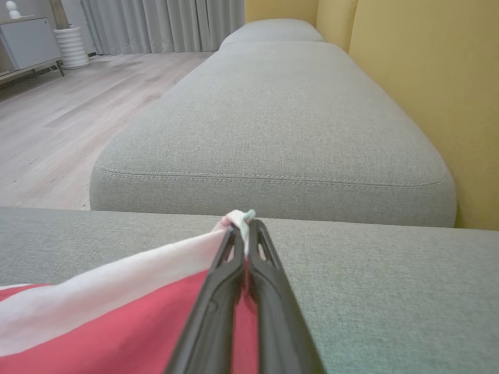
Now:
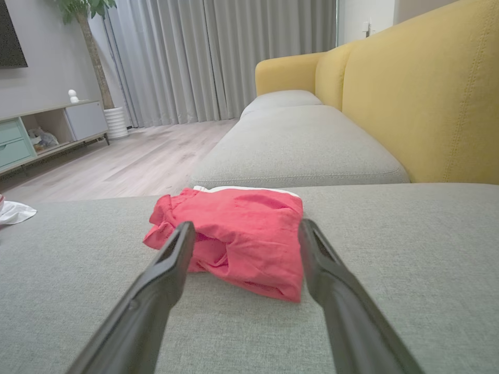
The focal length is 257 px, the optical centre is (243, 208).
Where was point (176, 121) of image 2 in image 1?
[148, 50]
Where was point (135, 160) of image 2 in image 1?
[88, 99]
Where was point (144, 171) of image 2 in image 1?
[96, 115]
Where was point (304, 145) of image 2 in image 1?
[292, 113]
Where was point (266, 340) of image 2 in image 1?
out of view
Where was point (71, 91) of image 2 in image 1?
[9, 3]
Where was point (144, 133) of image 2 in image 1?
[108, 62]
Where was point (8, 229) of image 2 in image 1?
out of view
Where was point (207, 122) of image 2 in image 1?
[185, 53]
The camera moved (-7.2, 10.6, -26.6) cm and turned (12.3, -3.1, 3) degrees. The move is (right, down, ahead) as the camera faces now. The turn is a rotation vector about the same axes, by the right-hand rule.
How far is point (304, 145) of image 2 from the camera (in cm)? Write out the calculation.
Match in image 1: (292, 113)
Lens distortion: small
With the camera's turn undone = (292, 113) rotated by (-12.3, 3.1, -3) degrees = (300, 169)
Disparity in y = 169 - 145 = 24 px
Pixels from centre = 169 - 208 = -39 px
Depth = (focal length × move down - pixels from centre × move ahead) / disparity = (257 × 10.6 - (-39) × (-26.6)) / 24 = (2724.2 - 1037.4) / 24 = 1686.8 / 24 = 70.3 cm
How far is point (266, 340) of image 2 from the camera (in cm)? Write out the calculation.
Match in image 1: out of view, so can't triangulate
Estimated depth ≈ 19.5 cm
